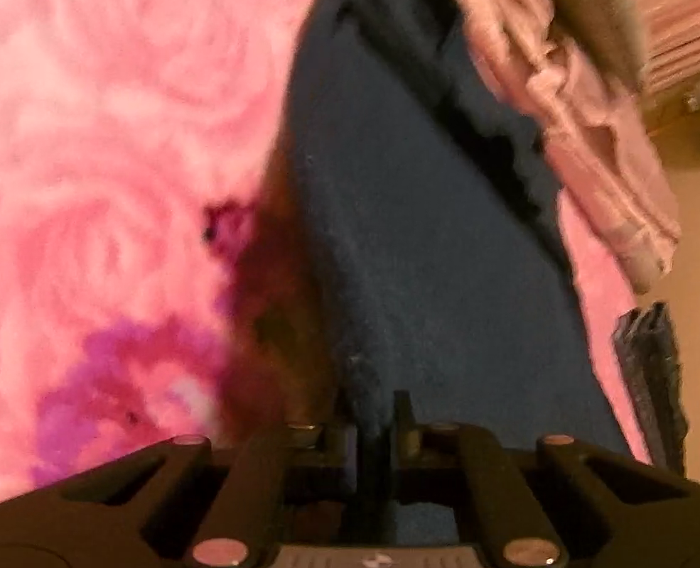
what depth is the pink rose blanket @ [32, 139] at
The pink rose blanket @ [32, 139] sits about 13.6 cm away.
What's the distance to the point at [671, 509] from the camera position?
It's 6.1 cm away.
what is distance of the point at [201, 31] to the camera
I'd estimate 22.3 cm.
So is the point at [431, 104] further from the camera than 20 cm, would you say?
yes
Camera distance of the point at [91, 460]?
About 12.1 cm from the camera.
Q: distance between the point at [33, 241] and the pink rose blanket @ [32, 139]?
About 3.4 cm apart.
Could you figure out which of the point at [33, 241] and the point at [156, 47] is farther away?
The point at [156, 47] is the farther one.
